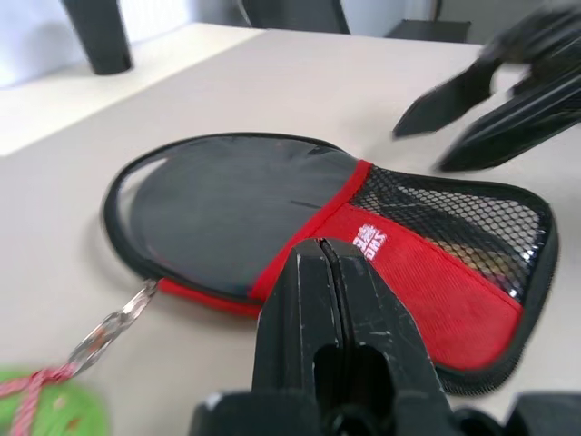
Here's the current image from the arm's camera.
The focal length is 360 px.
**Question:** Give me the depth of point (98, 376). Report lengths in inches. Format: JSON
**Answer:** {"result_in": 6.8}

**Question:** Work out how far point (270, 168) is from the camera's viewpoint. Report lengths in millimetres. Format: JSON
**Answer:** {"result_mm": 286}

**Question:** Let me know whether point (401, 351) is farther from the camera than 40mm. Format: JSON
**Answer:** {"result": true}

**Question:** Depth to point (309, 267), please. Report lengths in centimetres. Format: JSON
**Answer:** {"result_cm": 7.5}

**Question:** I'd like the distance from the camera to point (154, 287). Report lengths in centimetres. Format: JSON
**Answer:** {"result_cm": 20.6}

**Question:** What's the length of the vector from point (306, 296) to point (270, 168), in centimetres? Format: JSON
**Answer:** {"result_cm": 22.6}

